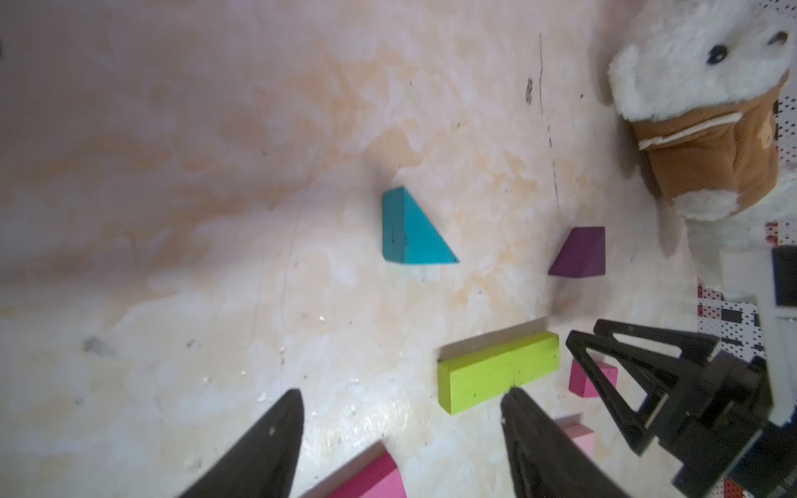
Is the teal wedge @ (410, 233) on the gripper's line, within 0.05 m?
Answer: Yes
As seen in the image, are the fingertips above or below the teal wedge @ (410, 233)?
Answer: Below
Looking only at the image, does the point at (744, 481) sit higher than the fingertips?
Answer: No
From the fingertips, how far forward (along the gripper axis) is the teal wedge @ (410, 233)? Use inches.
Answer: 3.1 in
